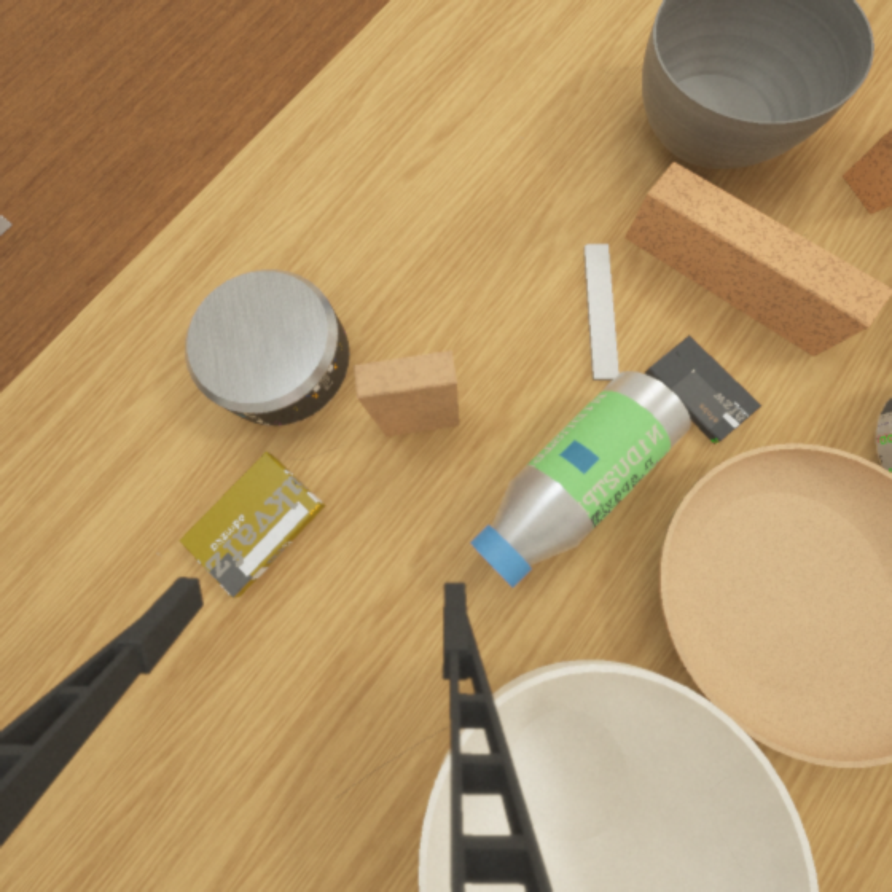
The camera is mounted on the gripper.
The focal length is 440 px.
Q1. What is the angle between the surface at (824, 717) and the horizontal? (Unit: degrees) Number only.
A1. 29

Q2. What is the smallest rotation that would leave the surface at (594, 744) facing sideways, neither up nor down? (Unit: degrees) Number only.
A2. 90

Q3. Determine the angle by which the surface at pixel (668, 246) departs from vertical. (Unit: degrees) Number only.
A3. 0

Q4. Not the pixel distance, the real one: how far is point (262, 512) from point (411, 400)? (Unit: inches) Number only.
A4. 4

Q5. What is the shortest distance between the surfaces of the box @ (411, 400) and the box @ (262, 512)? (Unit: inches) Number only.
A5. 2

